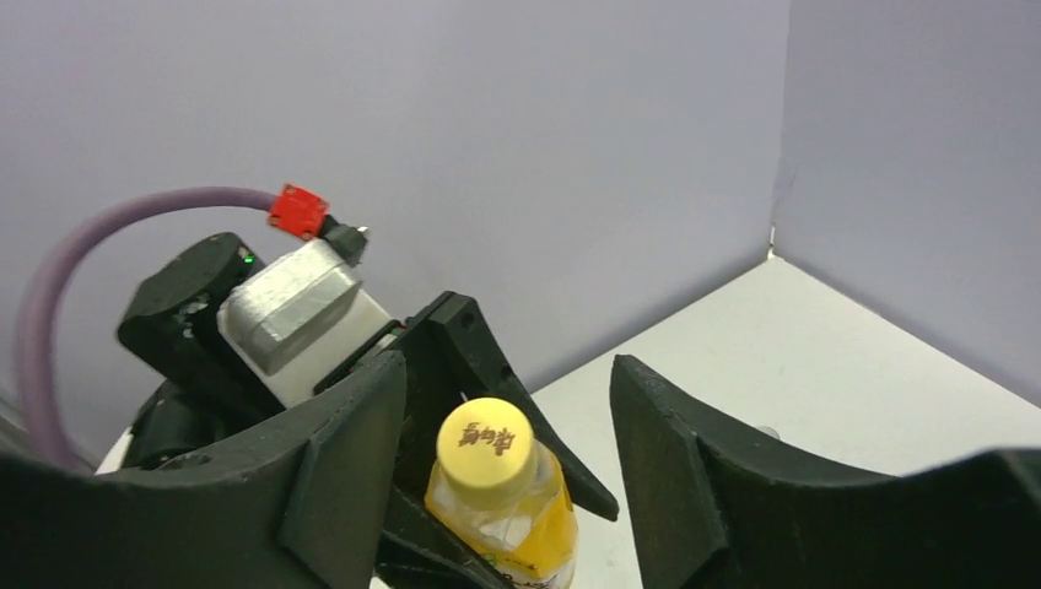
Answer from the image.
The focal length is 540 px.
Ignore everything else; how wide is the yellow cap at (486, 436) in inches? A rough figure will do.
1 inch

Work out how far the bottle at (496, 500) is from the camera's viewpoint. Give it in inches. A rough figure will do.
6 inches

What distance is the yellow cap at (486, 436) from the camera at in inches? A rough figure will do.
6 inches

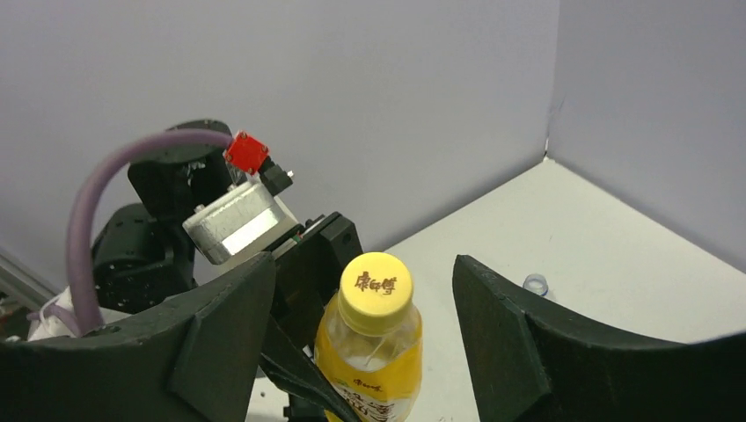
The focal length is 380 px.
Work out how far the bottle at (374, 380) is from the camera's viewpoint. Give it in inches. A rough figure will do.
8 inches

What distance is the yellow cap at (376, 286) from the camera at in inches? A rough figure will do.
6 inches

